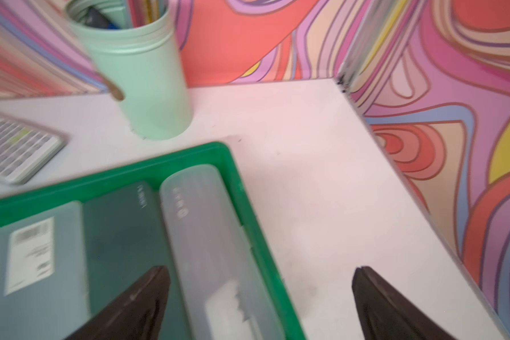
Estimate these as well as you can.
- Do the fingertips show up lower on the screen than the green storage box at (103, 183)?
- Yes.
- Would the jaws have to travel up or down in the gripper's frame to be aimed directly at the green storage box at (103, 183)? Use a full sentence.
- In the end effector's frame, the vertical direction toward the green storage box at (103, 183) is down.
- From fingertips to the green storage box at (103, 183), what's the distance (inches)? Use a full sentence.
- From the fingertips, the distance to the green storage box at (103, 183) comes to 9.7 inches.
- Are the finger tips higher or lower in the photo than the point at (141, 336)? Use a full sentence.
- In the photo, the finger tips appear higher than the point at (141, 336).
